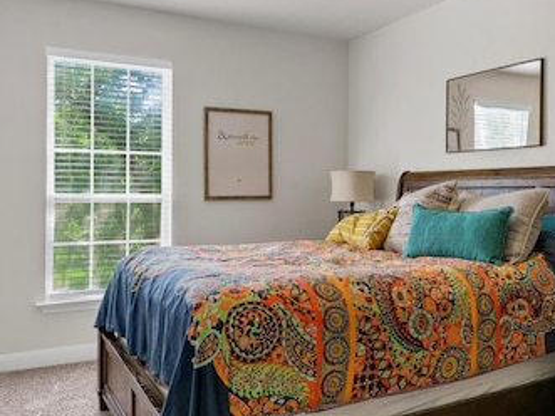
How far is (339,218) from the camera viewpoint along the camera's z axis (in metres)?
4.92

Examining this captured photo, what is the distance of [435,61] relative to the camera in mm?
4103

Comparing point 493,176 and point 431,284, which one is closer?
point 431,284

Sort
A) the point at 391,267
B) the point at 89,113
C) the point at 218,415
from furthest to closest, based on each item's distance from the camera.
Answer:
the point at 89,113
the point at 391,267
the point at 218,415

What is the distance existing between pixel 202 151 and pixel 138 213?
710mm

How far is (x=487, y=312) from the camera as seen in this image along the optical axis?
7.92ft

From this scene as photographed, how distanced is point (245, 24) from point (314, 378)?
3.43 m

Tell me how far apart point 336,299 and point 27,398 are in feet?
7.49

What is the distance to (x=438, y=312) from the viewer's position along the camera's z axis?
2296 mm

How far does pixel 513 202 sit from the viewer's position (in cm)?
293

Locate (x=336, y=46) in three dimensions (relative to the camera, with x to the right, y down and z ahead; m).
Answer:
(0.55, -1.52, 5.10)

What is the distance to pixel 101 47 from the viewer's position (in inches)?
163

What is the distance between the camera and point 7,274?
394 cm

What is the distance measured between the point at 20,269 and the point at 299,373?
2.76 m

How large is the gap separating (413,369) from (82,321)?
2787 mm

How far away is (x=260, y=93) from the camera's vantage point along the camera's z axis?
4.75 m

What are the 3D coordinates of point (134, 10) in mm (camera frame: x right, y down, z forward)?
(-1099, -1528, 4244)

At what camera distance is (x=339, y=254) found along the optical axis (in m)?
3.23

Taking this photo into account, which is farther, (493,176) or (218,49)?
(218,49)

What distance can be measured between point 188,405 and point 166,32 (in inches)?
131

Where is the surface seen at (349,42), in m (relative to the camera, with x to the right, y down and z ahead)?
(0.68, -1.56, 5.13)

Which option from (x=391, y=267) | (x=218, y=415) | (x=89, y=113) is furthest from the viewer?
(x=89, y=113)

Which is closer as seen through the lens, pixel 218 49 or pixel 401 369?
pixel 401 369
